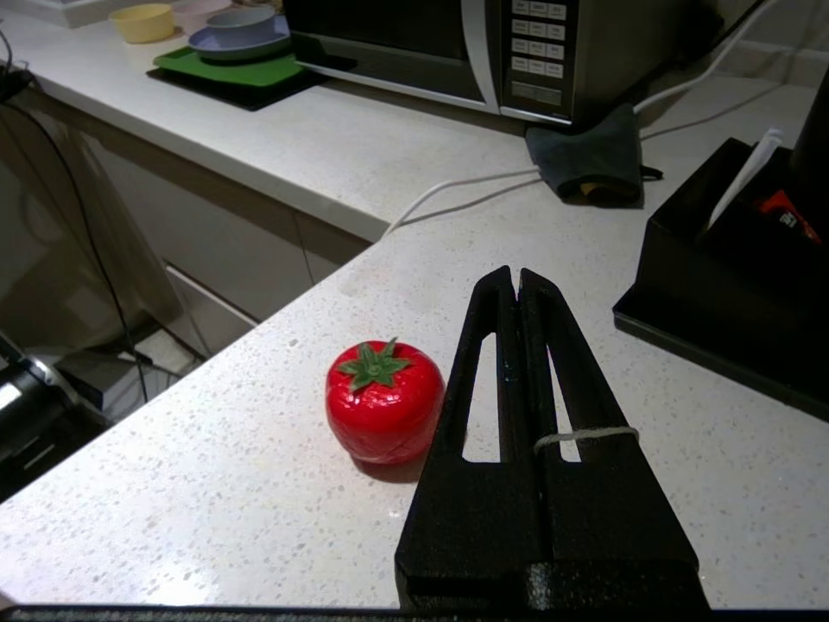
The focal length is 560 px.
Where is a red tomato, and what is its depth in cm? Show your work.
Position in the image: (383, 387)
Edges: (385, 342), (385, 463)
Size in pixels = 463 - 342 = 121 px
Real size ≈ 7.3 cm
Distance from the camera = focal length × real size / size in pixels = 560 × 7.3 / 121 = 33.8 cm
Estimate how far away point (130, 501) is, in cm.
34.7
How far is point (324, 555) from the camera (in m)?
0.32
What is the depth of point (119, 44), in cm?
107.2
